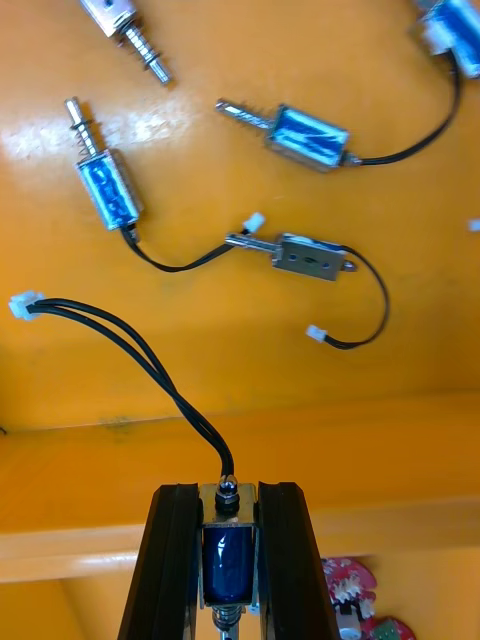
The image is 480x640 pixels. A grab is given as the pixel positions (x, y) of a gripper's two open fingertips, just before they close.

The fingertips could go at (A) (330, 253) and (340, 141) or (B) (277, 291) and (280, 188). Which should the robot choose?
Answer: B

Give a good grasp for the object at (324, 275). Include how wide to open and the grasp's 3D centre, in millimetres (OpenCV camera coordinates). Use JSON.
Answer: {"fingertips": [[277, 286], [306, 208]], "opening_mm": 39, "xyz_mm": [28, -28, 182]}

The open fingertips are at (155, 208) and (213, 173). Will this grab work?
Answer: No

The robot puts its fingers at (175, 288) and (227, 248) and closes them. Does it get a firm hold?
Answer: No

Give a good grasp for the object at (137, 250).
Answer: [[84, 221], [159, 176]]

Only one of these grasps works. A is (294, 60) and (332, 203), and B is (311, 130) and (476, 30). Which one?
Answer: A

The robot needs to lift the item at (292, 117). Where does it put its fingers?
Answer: [[267, 179], [307, 82]]

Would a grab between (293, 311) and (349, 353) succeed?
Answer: No

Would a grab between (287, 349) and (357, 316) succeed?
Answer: Yes

